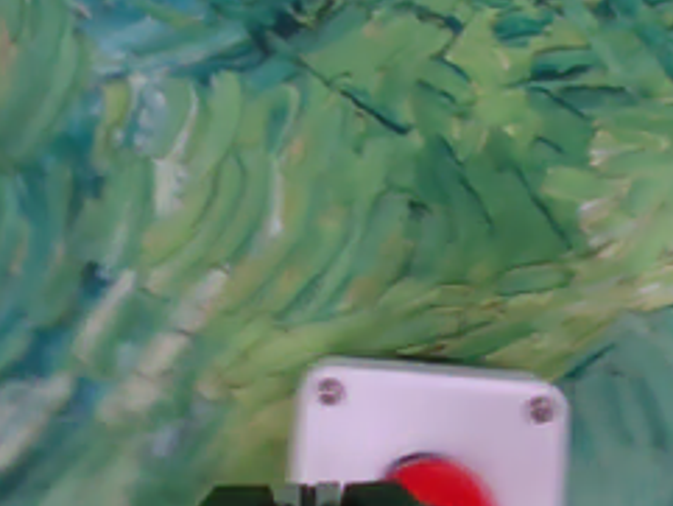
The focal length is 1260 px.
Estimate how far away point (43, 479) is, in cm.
41.2
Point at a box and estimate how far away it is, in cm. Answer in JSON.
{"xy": [397, 417], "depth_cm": 34.3}
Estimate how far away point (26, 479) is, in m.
0.412
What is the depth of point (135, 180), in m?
0.418
